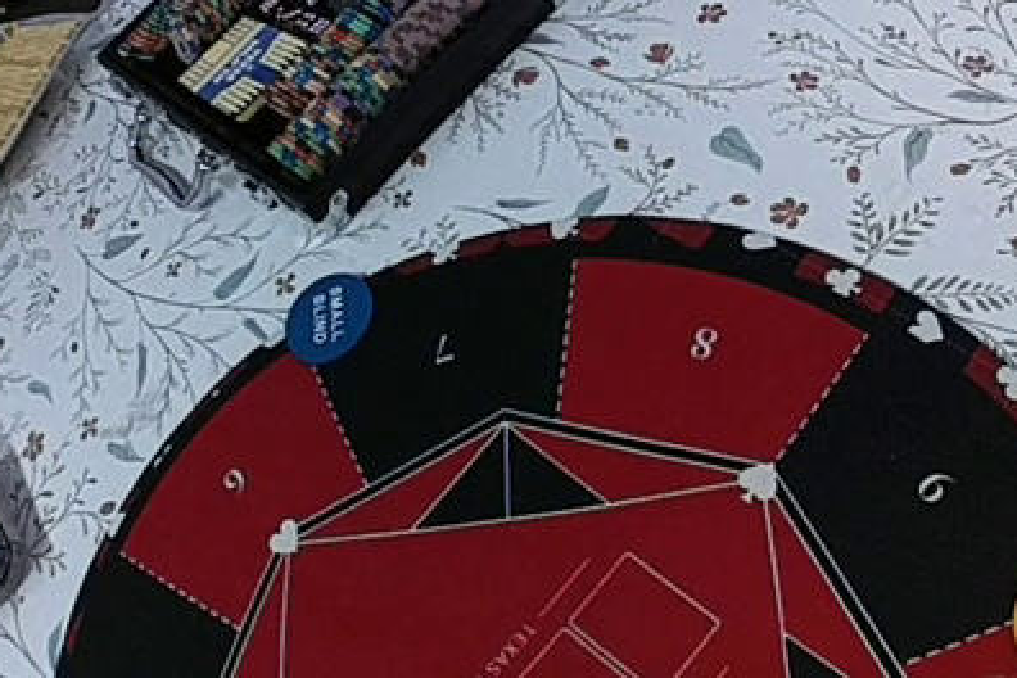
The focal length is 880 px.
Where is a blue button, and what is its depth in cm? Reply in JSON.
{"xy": [332, 319], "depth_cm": 41.7}
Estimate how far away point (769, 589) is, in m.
0.30
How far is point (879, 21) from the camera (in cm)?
42.8
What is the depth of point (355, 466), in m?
0.37
